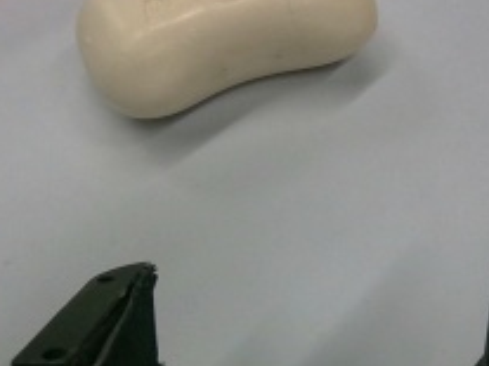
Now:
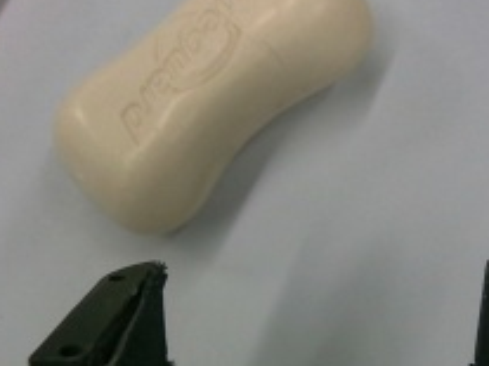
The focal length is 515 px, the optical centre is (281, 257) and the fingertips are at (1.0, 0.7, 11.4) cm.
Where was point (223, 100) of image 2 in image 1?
[234, 21]
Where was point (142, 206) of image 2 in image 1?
[129, 79]
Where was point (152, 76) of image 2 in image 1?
out of view
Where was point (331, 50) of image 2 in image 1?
[336, 25]
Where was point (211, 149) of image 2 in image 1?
[209, 58]
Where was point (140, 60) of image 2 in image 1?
out of view
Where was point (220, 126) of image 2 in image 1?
[224, 42]
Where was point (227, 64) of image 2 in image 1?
out of view
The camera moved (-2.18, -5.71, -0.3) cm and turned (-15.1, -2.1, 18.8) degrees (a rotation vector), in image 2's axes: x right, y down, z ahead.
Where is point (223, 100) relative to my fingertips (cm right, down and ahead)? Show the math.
Same point in image 1: (234, 21)
Lens distortion: small
Corrected for the turn = (234, 21) rotated by (15.1, 2.1, -18.8) degrees = (136, -134)
Disparity in y = -134 − 100 = -234 px
Pixels from centre = -134 − 257 = -391 px
Depth = (focal length × move down − pixels from centre × move ahead) ÷ disparity = (515 × (-5.71) − (-391) × (-0.3)) ÷ (-234) = (-2940.65 − 117.3) ÷ (-234) = -3057.95 ÷ (-234) = 13.1 cm
Right of the camera = (x − centre x) × depth ÷ focal length = (223 − 281) × 13.1 ÷ 515 = -1.5 cm
Down from the camera = (y − centre y) × depth ÷ focal length = (100 − 257) × 13.1 ÷ 515 = -4.0 cm
Offset = (right, down, depth) − fingertips = (-1.5, -4.0, 13.1) − (1.0, 0.7, 11.4) = (-2.5, -4.7, 1.7) cm
Between the fingers? no
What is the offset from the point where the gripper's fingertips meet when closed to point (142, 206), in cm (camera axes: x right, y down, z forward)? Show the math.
Same point in image 1: (129, 79)
Lens distortion: small
Corrected for the turn = (129, 79) rotated by (15.1, 2.1, -18.8) degrees = (54, -20)
Disparity in y = -20 − 206 = -226 px
Pixels from centre = -20 − 257 = -277 px
Depth = (focal length × move down − pixels from centre × move ahead) ÷ disparity = (515 × (-5.71) − (-277) × (-0.3)) ÷ (-226) = (-2940.65 − 83.1) ÷ (-226) = -3023.75 ÷ (-226) = 13.4 cm
Right of the camera = (x − centre x) × depth ÷ focal length = (142 − 281) × 13.4 ÷ 515 = -3.6 cm
Down from the camera = (y − centre y) × depth ÷ focal length = (206 − 257) × 13.4 ÷ 515 = -1.3 cm
Offset = (right, down, depth) − fingertips = (-3.6, -1.3, 13.4) − (1.0, 0.7, 11.4) = (-4.6, -2.0, 2.0) cm
Between the fingers? no
